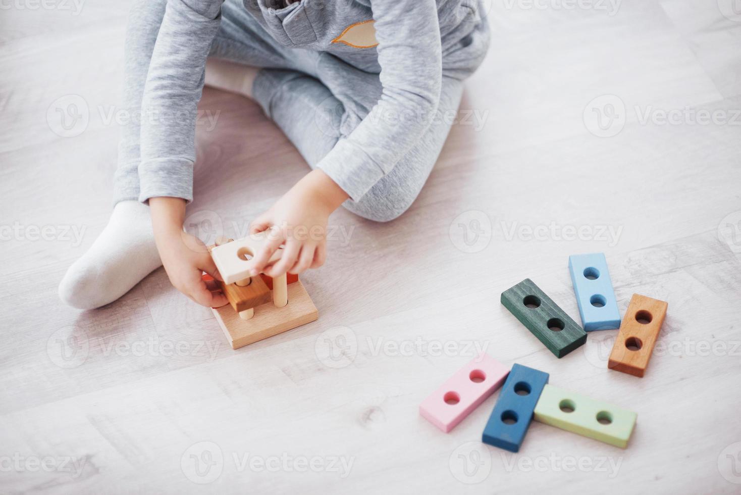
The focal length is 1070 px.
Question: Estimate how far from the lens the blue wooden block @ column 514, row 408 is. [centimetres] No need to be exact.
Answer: 114 centimetres

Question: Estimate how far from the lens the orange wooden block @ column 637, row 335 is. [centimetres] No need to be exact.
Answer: 119 centimetres

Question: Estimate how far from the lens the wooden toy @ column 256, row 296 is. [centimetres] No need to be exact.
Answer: 116 centimetres

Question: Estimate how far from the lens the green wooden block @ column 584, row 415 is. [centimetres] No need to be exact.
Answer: 113 centimetres

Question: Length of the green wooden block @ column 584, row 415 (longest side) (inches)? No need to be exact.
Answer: 4 inches

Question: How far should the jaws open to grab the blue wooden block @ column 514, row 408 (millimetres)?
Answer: 42 millimetres

